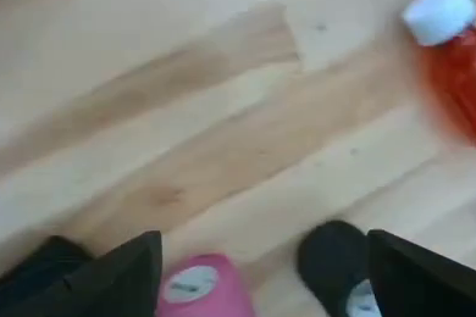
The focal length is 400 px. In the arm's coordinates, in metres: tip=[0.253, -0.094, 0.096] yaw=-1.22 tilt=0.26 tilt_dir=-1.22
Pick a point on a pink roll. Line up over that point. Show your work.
Pink roll: pixel (205, 313)
Spot straight below the gripper: (196, 141)
Error right in the picture ≈ -0.006 m (measured in the arm's xy plane; from this camera angle, the point appears right of the landing spot)
Error up in the picture ≈ -0.078 m
Picture right, in the arm's axes = (cos(yaw), sin(yaw)) = (cos(-1.22), sin(-1.22)) = (0.344, -0.939)
Picture up, in the arm's axes = (-sin(yaw), cos(yaw)) = (0.939, 0.344)
Move = error right × picture right + error up × picture up = -0.006 × (0.344, -0.939) + (-0.078) × (0.939, 0.344) = (-0.075, -0.021) m
New position = tip + move = (0.253, -0.094) + (-0.075, -0.021) = (0.178, -0.115) m
Length of the move = √((-0.075)² + (-0.021)²) = 0.078 m
Lined up before moving (within 0.02 m)? 0.078 ≥ 0.02, so no
